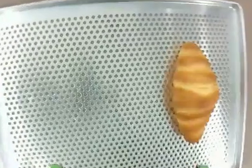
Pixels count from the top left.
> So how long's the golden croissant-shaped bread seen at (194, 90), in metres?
0.143 m
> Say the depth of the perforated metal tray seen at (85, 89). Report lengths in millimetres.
308 mm
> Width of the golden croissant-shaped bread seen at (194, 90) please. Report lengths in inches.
2.6 in
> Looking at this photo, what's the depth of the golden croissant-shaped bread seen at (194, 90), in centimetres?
29.3 cm
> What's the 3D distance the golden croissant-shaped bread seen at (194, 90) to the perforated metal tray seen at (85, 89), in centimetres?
14.8 cm
